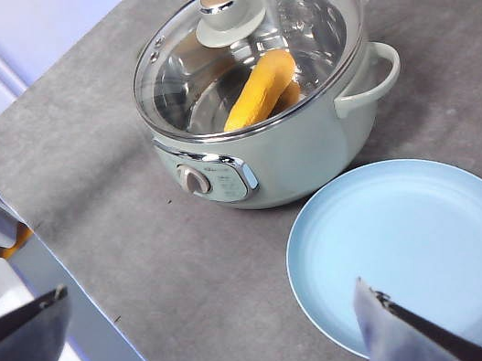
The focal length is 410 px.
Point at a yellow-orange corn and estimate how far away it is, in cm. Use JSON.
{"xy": [260, 91], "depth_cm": 44.4}
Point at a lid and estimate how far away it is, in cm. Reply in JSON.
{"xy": [282, 37], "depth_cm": 47.7}
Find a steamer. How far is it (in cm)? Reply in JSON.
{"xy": [282, 155], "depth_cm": 38.0}
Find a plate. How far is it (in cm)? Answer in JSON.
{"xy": [401, 256], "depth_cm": 38.3}
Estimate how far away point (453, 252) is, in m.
0.368
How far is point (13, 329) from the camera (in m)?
0.098
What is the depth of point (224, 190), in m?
0.414
